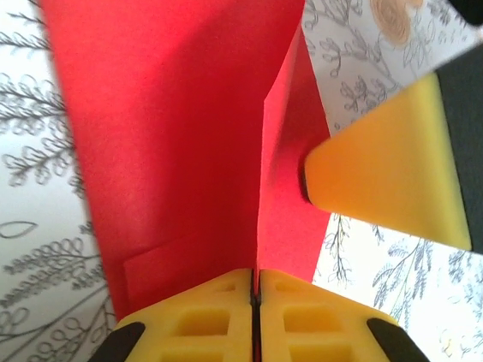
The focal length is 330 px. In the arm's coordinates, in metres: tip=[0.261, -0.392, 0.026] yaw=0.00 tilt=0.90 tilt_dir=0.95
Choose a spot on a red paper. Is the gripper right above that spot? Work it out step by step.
Red paper: at (173, 48)
Where the gripper would land: (237, 281)
Gap right in the picture ≈ -0.025 m
Gap up in the picture ≈ 0.068 m
Picture right, in the arm's axes = (cos(yaw), sin(yaw)) = (cos(0.00), sin(0.00)) = (1.000, 0.000)
Picture up, in the arm's axes = (-sin(yaw), cos(yaw)) = (0.000, 1.000)
Move = gap right × picture right + gap up × picture up = -0.025 × (1.000, 0.000) + 0.068 × (0.000, 1.000) = (-0.025, 0.068) m
Goal = tip + move = (0.261, -0.392) + (-0.025, 0.068) = (0.236, -0.324) m
Distance to move = √((-0.025)² + 0.068²) = 0.072 m
Lined up (within 0.02 m)? 0.072 ≥ 0.02, so no
